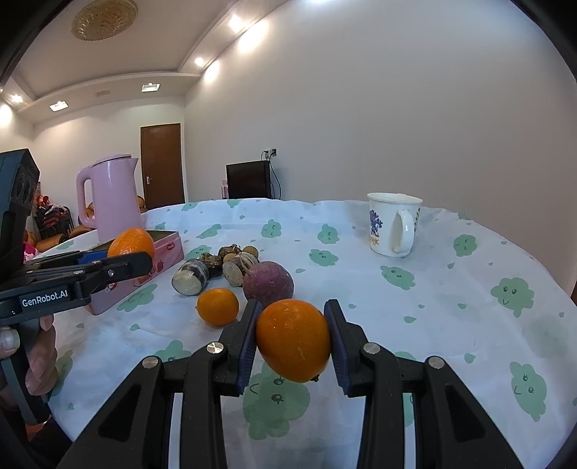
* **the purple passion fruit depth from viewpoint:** 0.197m
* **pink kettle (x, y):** (112, 197)
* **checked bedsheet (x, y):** can't see any checked bedsheet
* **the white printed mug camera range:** 0.320m
